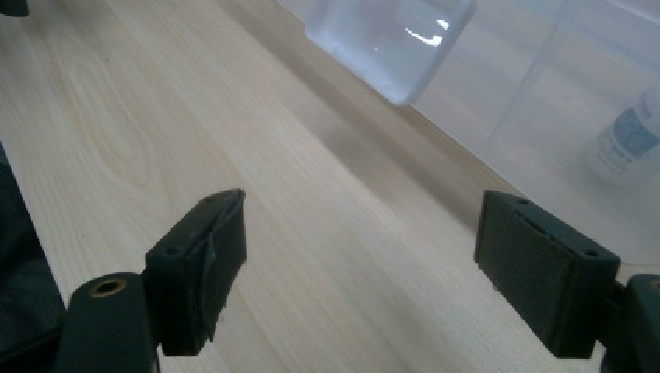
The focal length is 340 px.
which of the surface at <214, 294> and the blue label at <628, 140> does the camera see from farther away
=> The farther one is the blue label at <628, 140>.
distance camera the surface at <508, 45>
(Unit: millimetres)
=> I'd say 218mm.
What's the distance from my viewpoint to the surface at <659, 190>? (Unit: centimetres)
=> I'd say 16.7cm.
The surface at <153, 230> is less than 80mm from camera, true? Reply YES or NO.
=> NO.
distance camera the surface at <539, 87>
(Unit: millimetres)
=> Close to 202mm.
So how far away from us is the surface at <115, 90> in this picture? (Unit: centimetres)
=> I'd say 23.2cm.
